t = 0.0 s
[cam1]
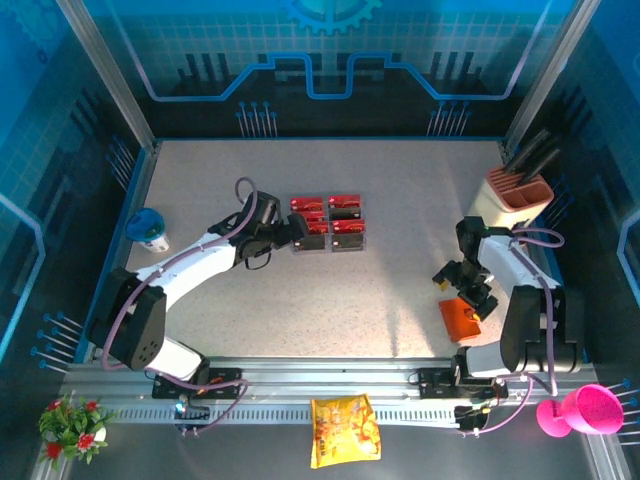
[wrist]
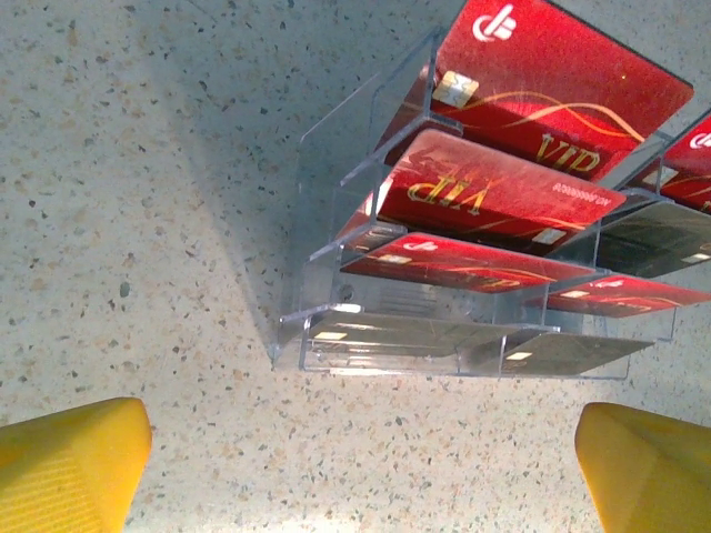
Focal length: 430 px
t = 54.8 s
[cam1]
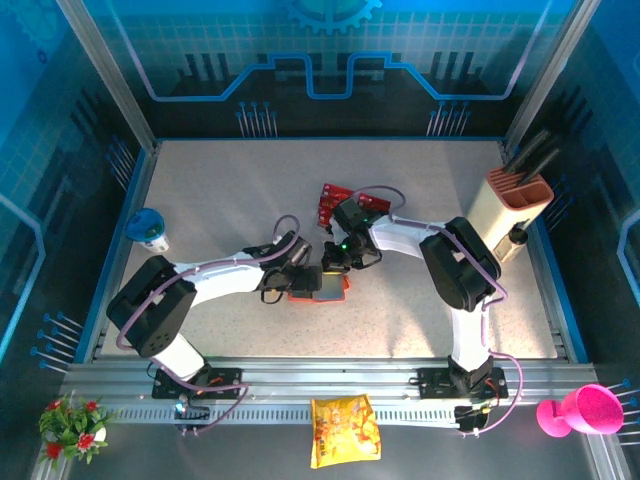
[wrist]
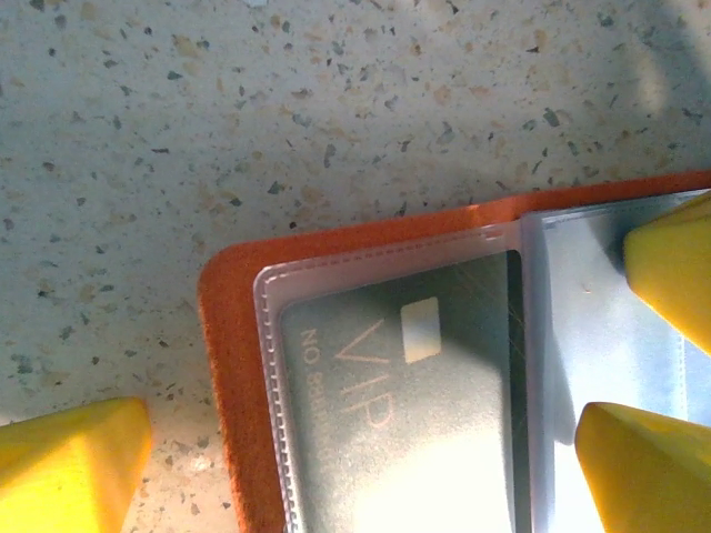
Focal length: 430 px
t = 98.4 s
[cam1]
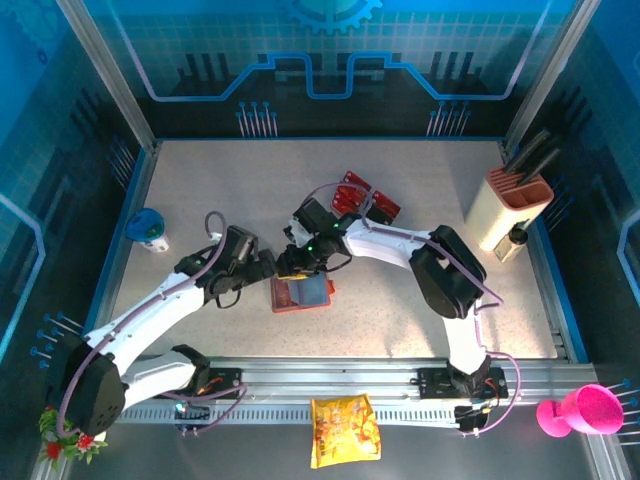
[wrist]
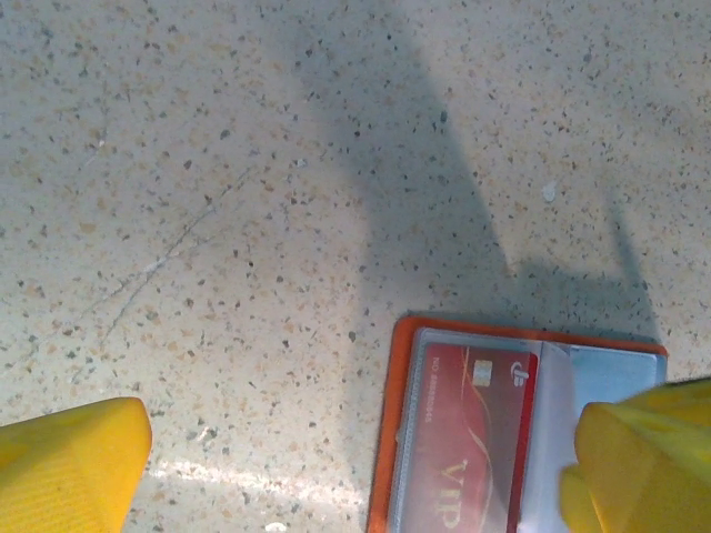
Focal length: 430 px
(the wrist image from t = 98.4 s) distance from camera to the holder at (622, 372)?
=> 204 millimetres
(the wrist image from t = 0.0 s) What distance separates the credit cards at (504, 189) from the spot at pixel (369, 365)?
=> 108 millimetres
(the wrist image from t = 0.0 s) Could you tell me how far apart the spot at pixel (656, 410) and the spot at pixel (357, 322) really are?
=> 278 millimetres
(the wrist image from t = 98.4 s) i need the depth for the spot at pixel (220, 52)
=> 171 millimetres
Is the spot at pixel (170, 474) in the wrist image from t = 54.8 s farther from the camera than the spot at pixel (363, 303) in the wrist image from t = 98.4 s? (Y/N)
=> N
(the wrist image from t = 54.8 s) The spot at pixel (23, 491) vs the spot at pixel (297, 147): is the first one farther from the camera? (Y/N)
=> N
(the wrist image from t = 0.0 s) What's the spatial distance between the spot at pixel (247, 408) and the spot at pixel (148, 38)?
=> 152 millimetres
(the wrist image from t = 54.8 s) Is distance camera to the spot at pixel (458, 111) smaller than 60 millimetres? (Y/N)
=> N
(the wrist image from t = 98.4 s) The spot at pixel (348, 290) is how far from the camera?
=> 183 millimetres
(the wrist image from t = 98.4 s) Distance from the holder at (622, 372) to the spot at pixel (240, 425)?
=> 177 millimetres
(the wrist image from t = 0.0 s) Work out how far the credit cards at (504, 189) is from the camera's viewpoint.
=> 133 millimetres
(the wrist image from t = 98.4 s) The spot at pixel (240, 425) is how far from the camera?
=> 173 millimetres
